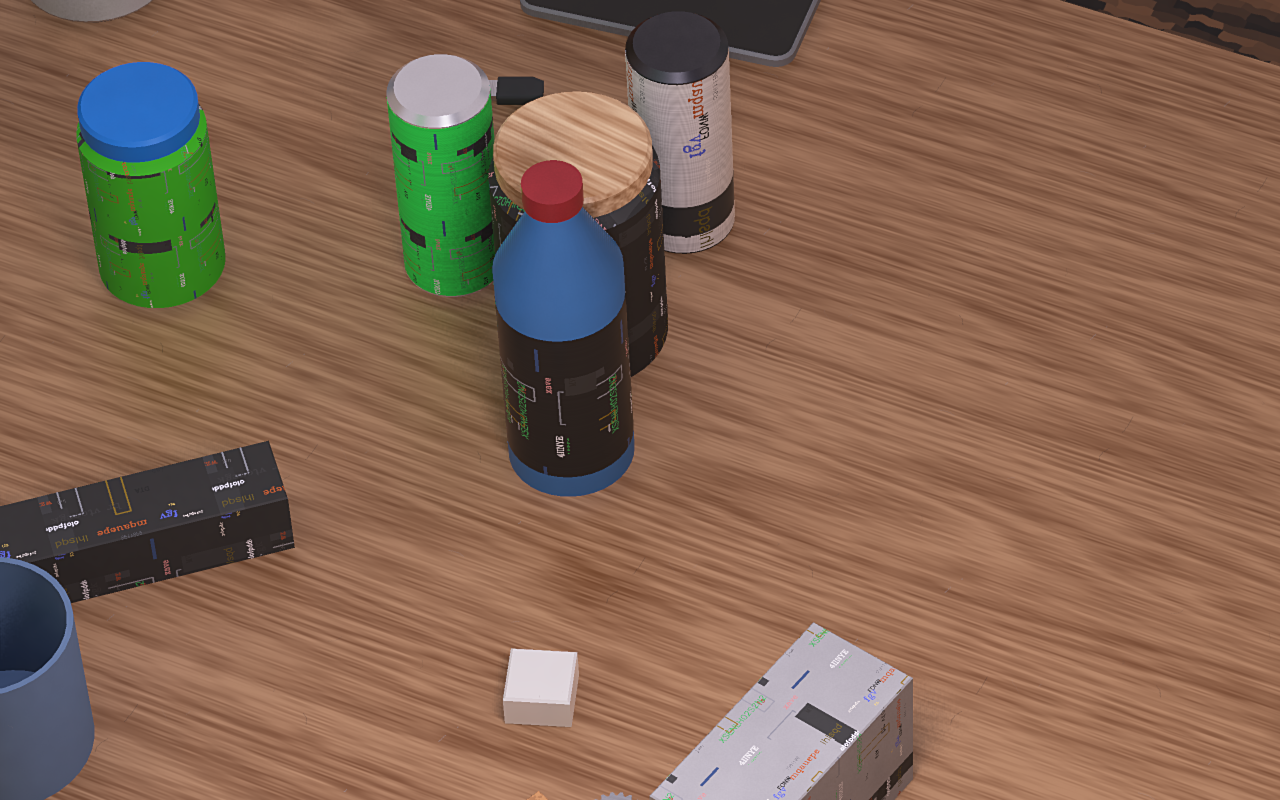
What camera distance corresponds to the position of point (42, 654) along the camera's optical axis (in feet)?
8.38

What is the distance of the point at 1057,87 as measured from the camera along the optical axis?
2.82 metres

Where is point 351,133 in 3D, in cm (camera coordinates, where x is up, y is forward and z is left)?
(14.4, 281.7, 15.6)

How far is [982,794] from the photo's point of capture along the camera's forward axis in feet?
8.20

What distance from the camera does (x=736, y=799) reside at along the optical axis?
2.40m

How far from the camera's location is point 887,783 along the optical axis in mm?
2483

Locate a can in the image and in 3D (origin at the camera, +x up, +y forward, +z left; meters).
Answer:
[443, 172], at (0.116, 2.658, 0.100)

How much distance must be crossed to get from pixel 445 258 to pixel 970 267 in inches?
10.88

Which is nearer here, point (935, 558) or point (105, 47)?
point (935, 558)

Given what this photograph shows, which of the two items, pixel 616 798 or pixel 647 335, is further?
pixel 647 335

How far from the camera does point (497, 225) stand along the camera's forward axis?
2.62 metres

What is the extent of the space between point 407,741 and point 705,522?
0.655 feet

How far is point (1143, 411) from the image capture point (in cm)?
266.0

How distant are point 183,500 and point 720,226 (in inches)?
13.29

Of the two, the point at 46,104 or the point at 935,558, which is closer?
the point at 935,558

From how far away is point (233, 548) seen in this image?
2.61m

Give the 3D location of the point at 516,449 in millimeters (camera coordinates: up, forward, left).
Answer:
(-25, 2631, 63)

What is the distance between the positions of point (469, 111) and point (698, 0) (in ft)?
0.87

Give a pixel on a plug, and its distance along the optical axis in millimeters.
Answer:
(516, 90), 2824 millimeters
